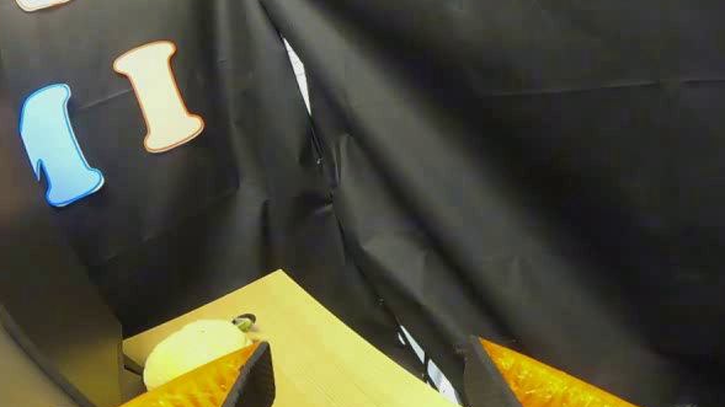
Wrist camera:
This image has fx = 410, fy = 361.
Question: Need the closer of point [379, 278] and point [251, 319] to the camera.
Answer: Point [251, 319]

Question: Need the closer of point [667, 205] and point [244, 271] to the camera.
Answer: Point [667, 205]

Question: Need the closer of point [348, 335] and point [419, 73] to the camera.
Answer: Point [348, 335]

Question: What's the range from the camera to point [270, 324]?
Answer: 26 inches

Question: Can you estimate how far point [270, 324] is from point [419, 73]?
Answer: 23 inches

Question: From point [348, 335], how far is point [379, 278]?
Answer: 14 inches

